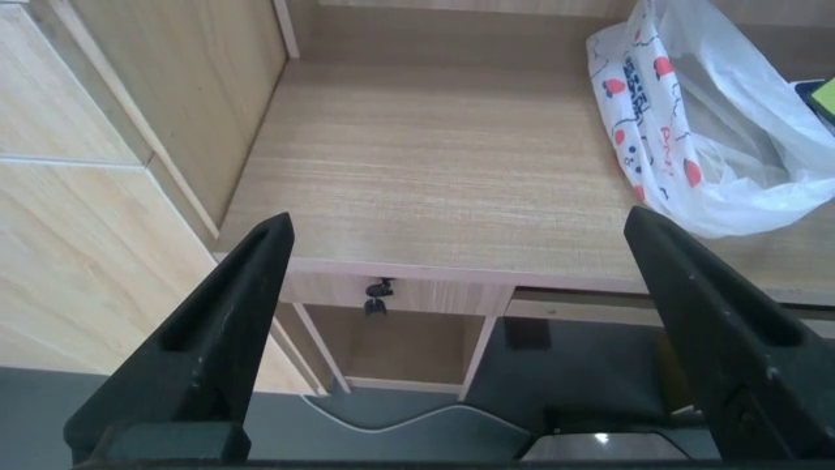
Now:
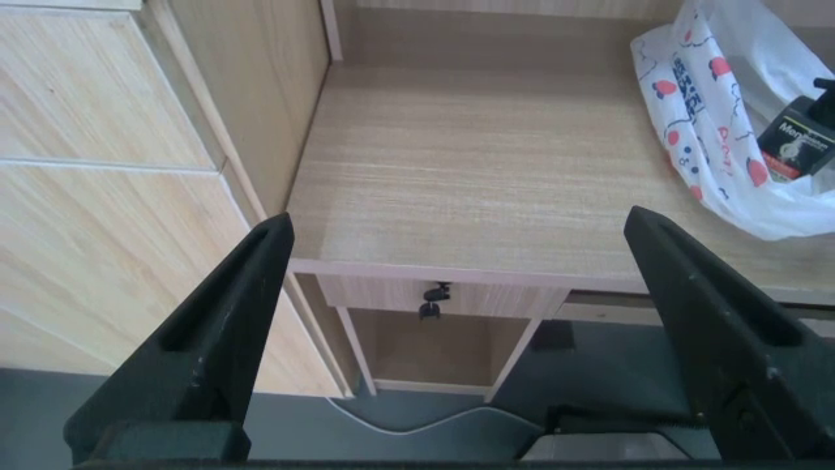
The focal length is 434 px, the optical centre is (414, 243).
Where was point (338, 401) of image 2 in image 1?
[312, 398]
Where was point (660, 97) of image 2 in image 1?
[609, 96]
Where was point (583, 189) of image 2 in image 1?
[529, 187]
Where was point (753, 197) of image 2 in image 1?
[690, 197]
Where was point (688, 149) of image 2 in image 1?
[632, 148]
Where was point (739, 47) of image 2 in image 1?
[689, 45]
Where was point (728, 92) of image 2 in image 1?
[669, 92]
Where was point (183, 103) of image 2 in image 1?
[95, 97]
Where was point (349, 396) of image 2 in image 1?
[322, 393]
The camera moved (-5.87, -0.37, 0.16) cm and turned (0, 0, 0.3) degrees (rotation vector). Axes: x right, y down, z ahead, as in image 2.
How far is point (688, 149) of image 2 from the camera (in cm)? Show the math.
Same point in image 1: (632, 148)
Lens distortion: small
With the camera's turn undone = (632, 148) rotated by (0, 0, -0.3) degrees = (631, 147)
Parallax in x = 631 − 688 = -57 px
Pixels from centre = 631 − 414 = 217 px
Depth = (focal length × move right − pixels from centre × move ahead) ÷ parallax = (434 × (-5.87) − 217 × 0.16) ÷ (-57) = (-2547.58 − 34.72) ÷ (-57) = -2582.3 ÷ (-57) = 45.3 cm
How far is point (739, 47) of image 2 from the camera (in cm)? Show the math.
Same point in image 1: (689, 45)
Lens distortion: small
With the camera's turn undone = (689, 45) rotated by (0, 0, -0.3) degrees = (688, 44)
Parallax in x = 688 − 739 = -51 px
Pixels from centre = 688 − 414 = 274 px
Depth = (focal length × move right − pixels from centre × move ahead) ÷ parallax = (434 × (-5.87) − 274 × 0.16) ÷ (-51) = (-2547.58 − 43.84) ÷ (-51) = -2591.42 ÷ (-51) = 50.8 cm
